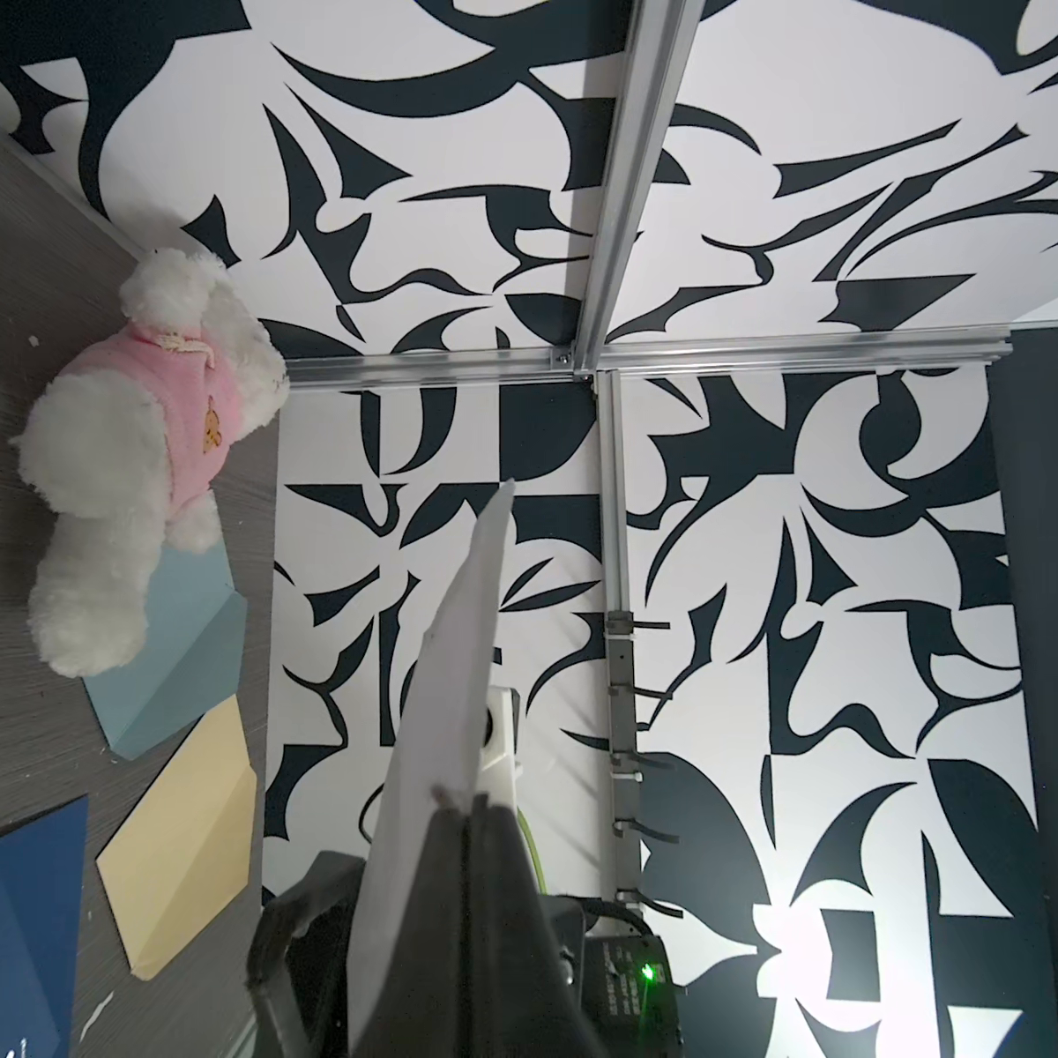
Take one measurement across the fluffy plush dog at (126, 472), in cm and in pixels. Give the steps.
Real size: about 26.6 cm
Edges: (28, 603), (249, 310)
Size in the image = sqrt((249 - 28)^2 + (603 - 310)^2) = 367 px
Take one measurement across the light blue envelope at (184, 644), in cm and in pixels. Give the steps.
Real size: about 21.1 cm
Edges: (116, 756), (230, 570)
Size in the image = sqrt((230 - 116)^2 + (756 - 570)^2) = 218 px
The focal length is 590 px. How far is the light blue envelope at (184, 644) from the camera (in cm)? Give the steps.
Distance from the camera = focal length * real size / size in the image = 590 * 21.1 / 218 = 57.1 cm
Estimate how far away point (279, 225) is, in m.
0.52
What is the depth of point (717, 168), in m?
0.46
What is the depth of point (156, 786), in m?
0.51
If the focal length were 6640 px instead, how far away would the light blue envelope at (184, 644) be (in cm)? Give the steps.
Distance from the camera = focal length * real size / size in the image = 6640 * 21.1 / 218 = 642.7 cm
